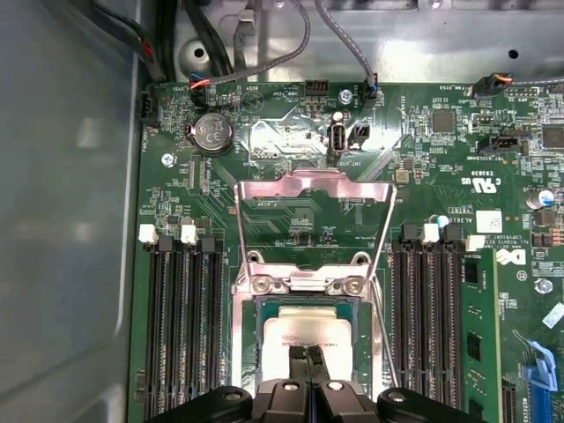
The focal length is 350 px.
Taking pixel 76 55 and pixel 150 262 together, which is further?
pixel 150 262

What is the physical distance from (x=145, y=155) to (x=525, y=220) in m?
0.203

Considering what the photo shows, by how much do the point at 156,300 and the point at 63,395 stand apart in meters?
0.056

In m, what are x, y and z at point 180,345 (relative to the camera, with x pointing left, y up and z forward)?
(0.051, -0.066, 0.177)

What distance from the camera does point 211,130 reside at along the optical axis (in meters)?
0.182

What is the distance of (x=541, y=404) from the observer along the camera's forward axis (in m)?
0.164

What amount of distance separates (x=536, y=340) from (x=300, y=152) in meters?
0.153

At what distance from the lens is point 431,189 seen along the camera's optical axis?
18.2 centimetres

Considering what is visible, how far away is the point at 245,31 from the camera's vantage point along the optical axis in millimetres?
208

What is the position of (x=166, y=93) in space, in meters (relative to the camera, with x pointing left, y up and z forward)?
(0.063, 0.067, 0.191)

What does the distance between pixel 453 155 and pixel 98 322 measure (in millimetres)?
192

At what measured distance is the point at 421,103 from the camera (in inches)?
7.34

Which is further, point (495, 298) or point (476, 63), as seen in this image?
point (476, 63)

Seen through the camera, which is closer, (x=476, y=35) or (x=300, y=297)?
(x=300, y=297)

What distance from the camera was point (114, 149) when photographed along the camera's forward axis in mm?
167

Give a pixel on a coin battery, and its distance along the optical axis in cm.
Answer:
[209, 133], 18.1 cm

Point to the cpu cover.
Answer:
[315, 183]

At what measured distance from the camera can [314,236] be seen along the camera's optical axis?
18.1 centimetres

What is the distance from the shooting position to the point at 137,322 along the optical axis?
178mm
